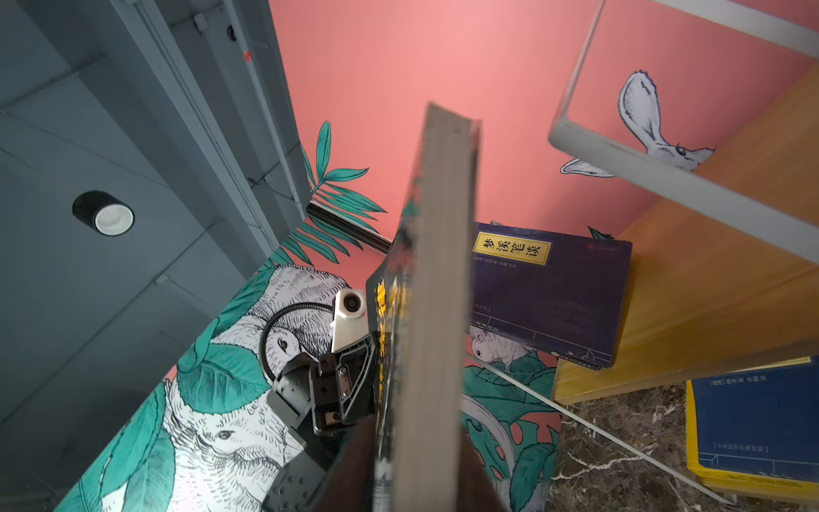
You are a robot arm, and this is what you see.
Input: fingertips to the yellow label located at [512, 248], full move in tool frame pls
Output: Move 5.1 in to the right, 2.2 in down and 10.4 in forward.
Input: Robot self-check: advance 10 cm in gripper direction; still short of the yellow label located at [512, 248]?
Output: Yes
